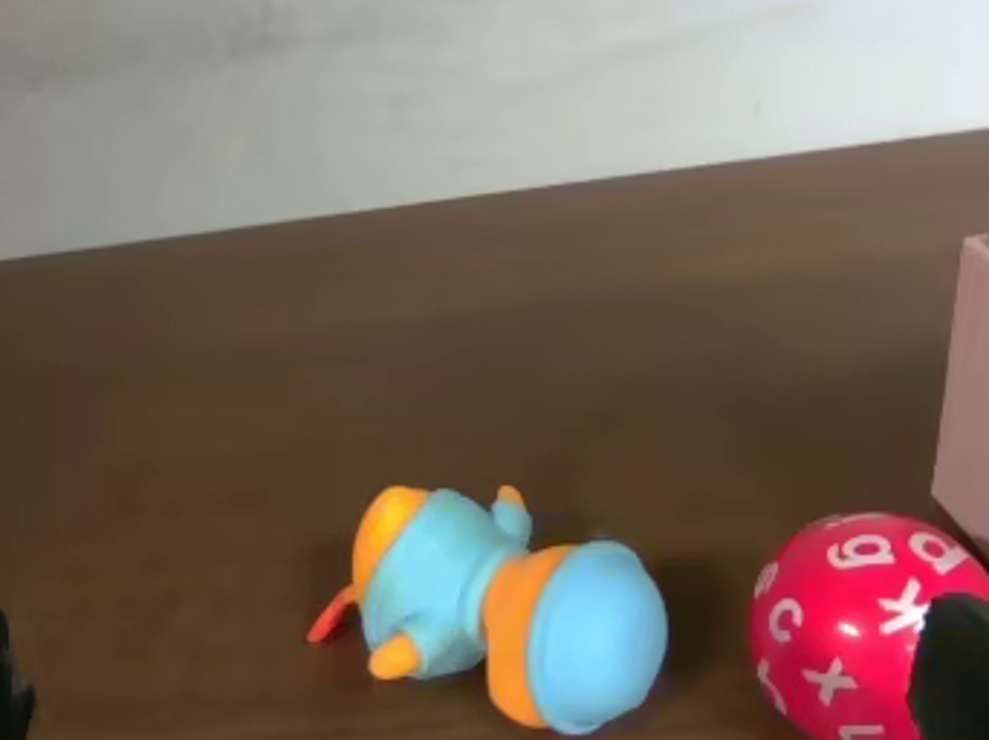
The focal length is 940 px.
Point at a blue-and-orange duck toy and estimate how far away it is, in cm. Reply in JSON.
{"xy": [553, 614], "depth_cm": 25.3}
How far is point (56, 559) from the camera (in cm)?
37.3
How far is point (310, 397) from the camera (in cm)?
44.6
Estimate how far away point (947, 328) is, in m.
0.41
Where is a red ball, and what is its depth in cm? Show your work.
Position in the image: (851, 585)
Edge pixels: (807, 735), (914, 520)
Apparent size = √((914 − 807)² + (735 − 520)²) = 240 px
True size ≈ 6.3 cm
Depth = focal length × true size / apparent size = 940 × 6.3 / 240 = 24.7 cm
